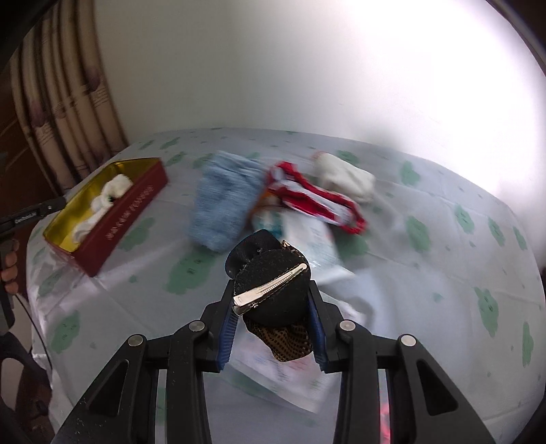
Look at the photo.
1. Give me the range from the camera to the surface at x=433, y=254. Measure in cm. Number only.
20.4
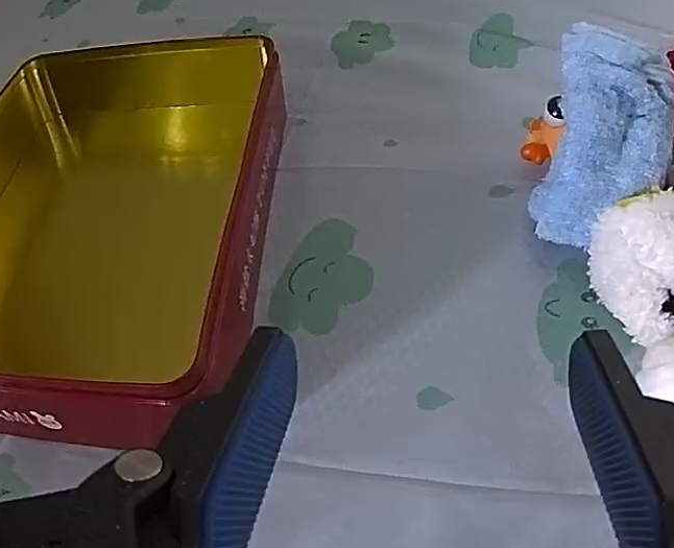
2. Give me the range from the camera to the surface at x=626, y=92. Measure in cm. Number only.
25.9
